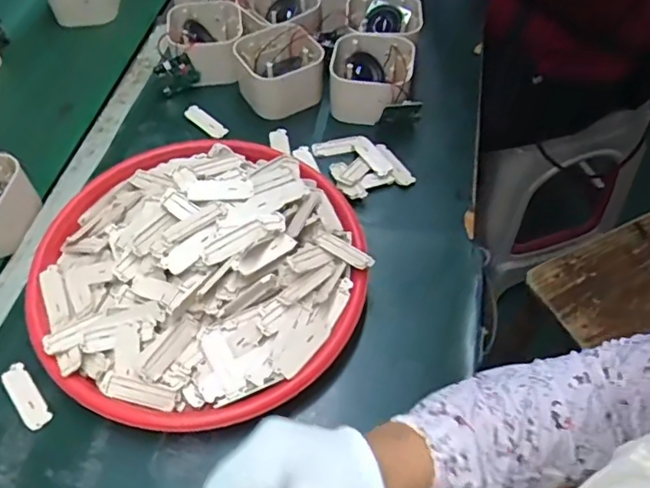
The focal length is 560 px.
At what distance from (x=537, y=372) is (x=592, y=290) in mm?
413

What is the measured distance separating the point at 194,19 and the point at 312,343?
1.506 feet

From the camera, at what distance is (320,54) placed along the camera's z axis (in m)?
0.634

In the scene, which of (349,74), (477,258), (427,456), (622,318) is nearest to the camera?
(427,456)

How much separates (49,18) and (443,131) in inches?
21.96

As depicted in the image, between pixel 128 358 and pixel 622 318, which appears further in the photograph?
pixel 622 318

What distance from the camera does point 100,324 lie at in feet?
1.447

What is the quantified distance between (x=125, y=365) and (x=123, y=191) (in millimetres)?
192

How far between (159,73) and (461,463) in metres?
0.515

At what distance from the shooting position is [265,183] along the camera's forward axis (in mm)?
517

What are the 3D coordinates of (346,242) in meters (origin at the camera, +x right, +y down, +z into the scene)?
(0.019, -0.001, 0.503)

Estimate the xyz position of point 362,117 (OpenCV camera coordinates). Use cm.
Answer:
(4.1, -14.3, 63.9)

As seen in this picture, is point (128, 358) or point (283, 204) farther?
point (283, 204)

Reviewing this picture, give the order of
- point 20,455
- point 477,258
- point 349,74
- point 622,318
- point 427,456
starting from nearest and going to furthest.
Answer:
point 427,456 < point 20,455 < point 477,258 < point 349,74 < point 622,318

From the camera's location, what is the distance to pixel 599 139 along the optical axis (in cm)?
105.5

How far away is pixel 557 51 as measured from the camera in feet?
2.981

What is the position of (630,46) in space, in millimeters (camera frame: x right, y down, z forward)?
(557, -361, 1067)

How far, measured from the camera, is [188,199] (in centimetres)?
49.0

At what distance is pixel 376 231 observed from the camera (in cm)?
55.8

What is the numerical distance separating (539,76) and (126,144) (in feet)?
2.156

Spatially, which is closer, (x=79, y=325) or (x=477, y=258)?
(x=79, y=325)

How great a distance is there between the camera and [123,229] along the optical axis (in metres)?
0.480

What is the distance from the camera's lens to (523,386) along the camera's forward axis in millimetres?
422
